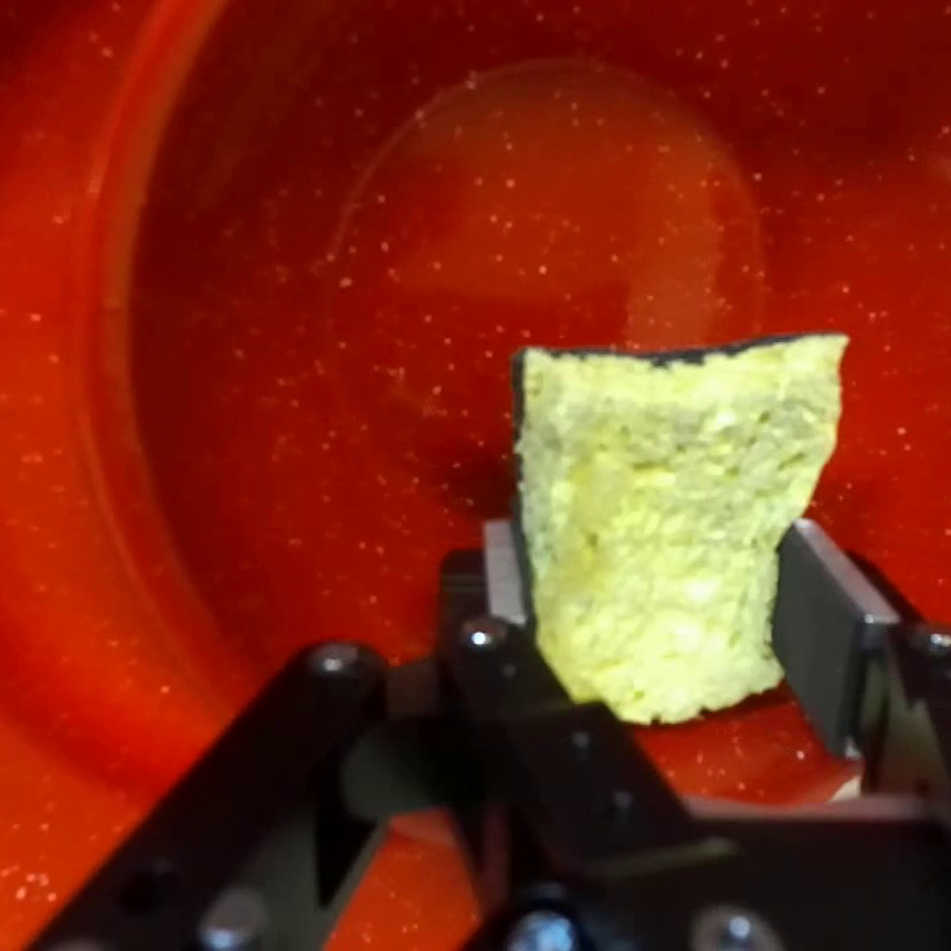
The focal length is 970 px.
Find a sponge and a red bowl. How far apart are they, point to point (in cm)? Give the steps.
Sponge: pixel (672, 440), depth ~ 15.1 cm
Red bowl: pixel (98, 268), depth ~ 13.8 cm
Gap across the image ~ 8.8 cm
Depth gap = 15.1 - 13.8 = 1.3 cm
Straight-line distance = sqrt(gap across the image**2 + depth gap**2) = sqrt(8.8**2 + 1.3**2) = 8.9 cm
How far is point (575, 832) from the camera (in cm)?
8.7
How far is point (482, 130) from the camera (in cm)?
17.6
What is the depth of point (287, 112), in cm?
15.4
